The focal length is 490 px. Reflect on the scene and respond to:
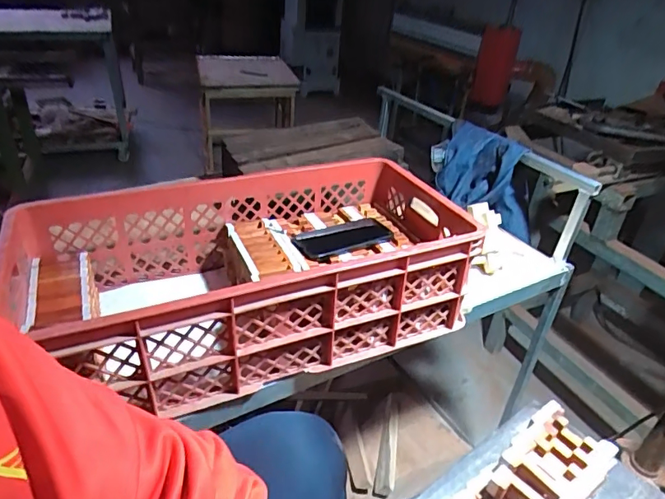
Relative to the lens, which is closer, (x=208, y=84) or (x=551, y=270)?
(x=551, y=270)

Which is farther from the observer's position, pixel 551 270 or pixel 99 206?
pixel 551 270

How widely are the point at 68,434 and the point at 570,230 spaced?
964mm

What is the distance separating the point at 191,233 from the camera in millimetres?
851

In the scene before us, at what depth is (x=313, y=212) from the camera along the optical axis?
929 mm

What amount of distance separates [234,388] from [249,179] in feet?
1.187

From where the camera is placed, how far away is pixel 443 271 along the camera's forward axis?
729mm

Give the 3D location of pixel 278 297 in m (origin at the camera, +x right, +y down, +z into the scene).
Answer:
(-0.068, 0.060, 0.609)

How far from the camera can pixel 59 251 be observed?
2.458 ft

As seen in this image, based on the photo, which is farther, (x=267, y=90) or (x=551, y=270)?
(x=267, y=90)

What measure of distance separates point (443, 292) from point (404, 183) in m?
0.249

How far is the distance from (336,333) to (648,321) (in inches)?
66.86

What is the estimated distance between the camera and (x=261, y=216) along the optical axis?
0.877 meters

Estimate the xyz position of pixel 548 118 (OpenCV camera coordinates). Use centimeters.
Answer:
(67.4, -41.0, 154.4)

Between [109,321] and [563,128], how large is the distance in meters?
1.469

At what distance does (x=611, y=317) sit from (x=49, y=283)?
6.928 ft

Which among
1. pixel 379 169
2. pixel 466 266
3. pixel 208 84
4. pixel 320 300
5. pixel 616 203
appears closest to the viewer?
pixel 320 300

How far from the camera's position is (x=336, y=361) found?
2.378ft

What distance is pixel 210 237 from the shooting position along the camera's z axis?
0.875 metres

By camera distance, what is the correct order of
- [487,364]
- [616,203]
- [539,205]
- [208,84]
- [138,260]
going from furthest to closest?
[208,84]
[487,364]
[539,205]
[616,203]
[138,260]

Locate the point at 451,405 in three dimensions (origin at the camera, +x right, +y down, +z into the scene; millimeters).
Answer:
(394, 518, 1634)

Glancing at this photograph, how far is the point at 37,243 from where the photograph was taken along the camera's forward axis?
729 millimetres

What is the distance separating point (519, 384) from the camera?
122.0cm
